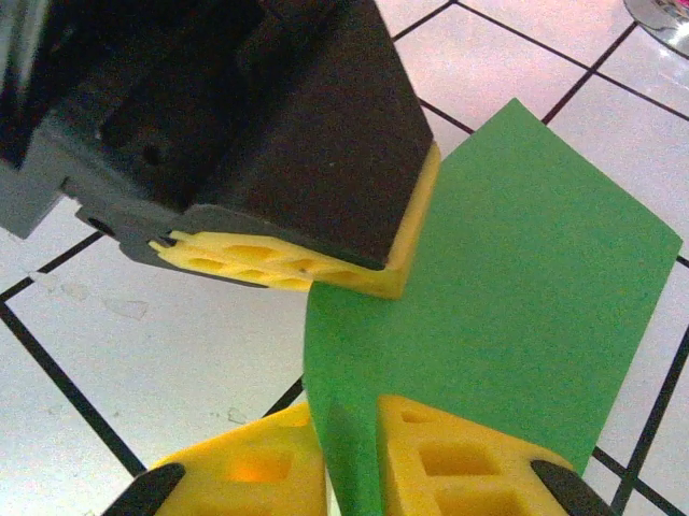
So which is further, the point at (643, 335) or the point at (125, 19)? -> The point at (643, 335)
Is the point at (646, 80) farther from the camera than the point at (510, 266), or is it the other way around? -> The point at (646, 80)
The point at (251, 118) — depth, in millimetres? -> About 67 millimeters
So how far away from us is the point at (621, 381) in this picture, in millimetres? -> About 151 millimeters
